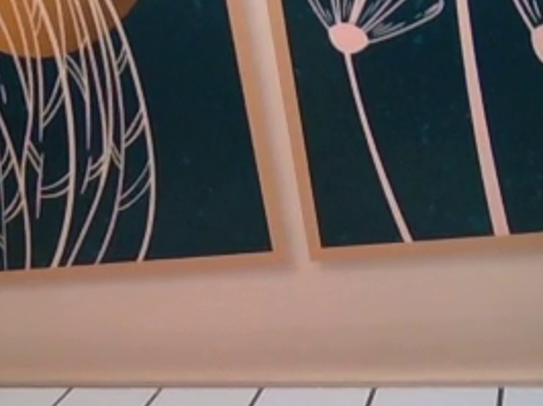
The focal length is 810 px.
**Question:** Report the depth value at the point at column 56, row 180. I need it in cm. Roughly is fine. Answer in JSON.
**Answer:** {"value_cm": 75}

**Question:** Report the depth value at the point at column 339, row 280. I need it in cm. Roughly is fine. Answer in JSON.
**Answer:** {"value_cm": 69}

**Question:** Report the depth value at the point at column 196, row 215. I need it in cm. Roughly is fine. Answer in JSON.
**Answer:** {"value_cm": 72}

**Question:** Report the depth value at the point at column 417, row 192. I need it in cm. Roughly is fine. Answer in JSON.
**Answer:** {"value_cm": 65}

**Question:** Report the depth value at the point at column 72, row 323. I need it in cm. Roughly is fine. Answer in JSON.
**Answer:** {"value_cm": 79}

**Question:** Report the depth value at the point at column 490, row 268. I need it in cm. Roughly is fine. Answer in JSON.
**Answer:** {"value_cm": 65}

